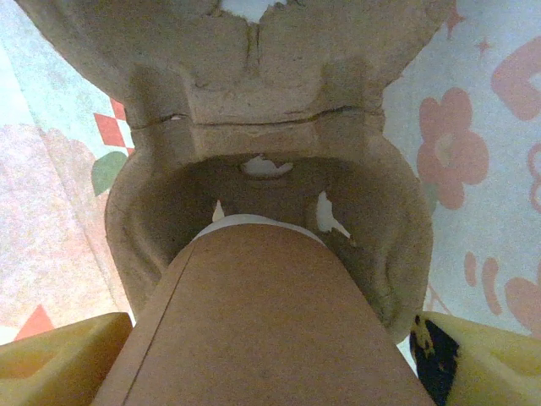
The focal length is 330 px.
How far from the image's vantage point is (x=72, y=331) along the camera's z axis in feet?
0.257

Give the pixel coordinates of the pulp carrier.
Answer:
(279,128)

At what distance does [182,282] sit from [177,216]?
5.3cm

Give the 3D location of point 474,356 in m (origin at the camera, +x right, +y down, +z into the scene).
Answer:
(0.042, 0.030, 0.066)

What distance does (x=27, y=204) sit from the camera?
15.2 centimetres

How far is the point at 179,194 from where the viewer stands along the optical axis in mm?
133

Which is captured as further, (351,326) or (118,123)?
(118,123)

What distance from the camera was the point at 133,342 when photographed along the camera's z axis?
0.068 m

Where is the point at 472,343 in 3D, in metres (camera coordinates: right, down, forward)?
(0.044, 0.030, 0.070)

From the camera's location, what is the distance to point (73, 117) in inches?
5.30

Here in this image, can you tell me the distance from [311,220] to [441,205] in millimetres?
64

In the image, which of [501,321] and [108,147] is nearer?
[108,147]

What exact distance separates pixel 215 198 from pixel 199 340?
0.080 metres

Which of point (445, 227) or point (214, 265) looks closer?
point (214, 265)

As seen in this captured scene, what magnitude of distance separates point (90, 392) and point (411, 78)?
14.3cm

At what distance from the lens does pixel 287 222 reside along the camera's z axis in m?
0.139

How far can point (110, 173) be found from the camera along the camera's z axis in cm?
14.6

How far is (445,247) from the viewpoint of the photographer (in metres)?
0.163

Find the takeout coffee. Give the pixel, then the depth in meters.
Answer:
(262, 312), 0.071 meters
